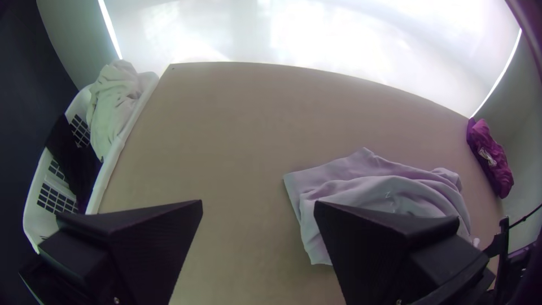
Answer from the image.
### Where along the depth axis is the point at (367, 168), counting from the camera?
0.296 meters

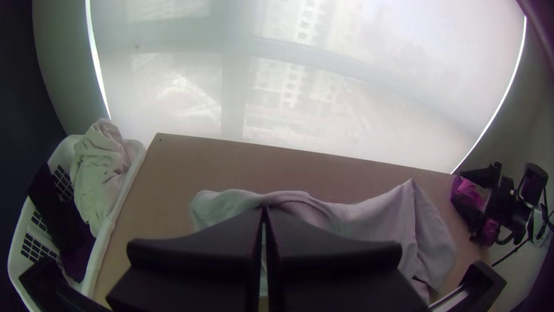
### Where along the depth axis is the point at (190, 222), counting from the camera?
0.339 meters

